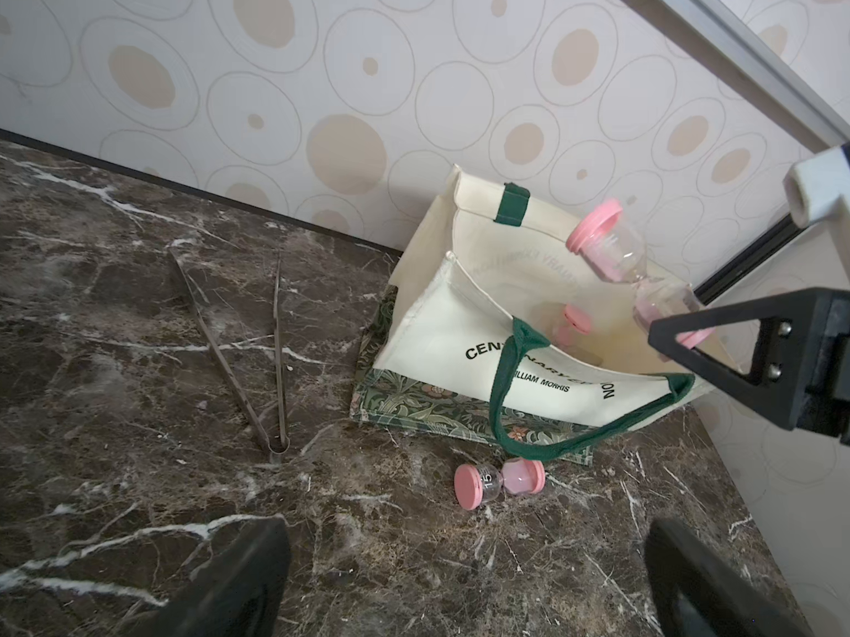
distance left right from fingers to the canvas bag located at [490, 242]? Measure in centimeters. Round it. right 3 cm
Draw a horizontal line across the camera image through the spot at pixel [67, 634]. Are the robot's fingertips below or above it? above
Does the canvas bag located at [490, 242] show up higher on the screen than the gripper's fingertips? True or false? true
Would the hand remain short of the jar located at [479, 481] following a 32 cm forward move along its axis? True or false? false
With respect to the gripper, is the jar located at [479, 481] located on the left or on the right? right
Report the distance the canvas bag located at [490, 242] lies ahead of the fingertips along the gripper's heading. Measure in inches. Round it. 13 in
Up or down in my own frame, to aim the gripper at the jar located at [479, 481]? down
